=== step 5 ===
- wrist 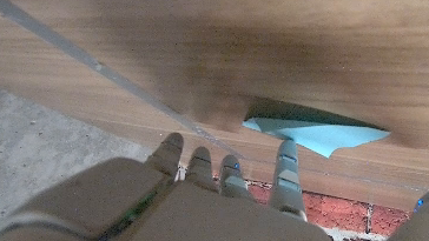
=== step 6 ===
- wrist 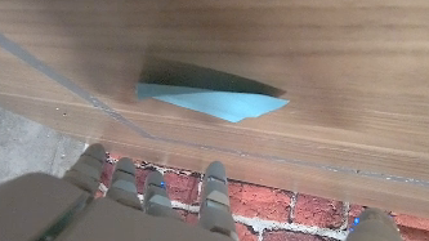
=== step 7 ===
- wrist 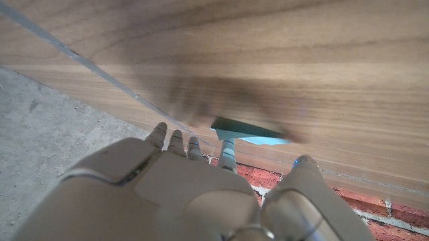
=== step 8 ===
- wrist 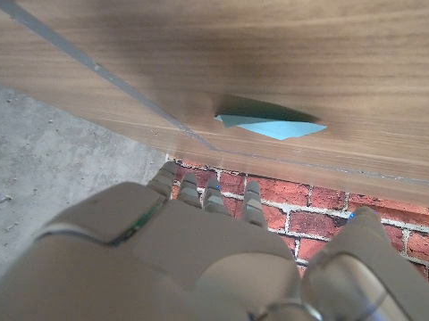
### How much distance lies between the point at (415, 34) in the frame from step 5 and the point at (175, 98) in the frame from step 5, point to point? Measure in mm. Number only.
150

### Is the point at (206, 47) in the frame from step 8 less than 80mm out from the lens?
No.

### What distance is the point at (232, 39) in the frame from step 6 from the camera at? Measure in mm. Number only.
118

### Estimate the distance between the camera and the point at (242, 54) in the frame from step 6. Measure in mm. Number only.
127

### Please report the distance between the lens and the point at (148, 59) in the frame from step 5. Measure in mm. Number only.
144

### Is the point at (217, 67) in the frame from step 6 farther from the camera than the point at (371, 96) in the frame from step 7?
Yes.

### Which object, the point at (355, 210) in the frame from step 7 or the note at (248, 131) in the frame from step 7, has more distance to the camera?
point at (355, 210) in the frame from step 7

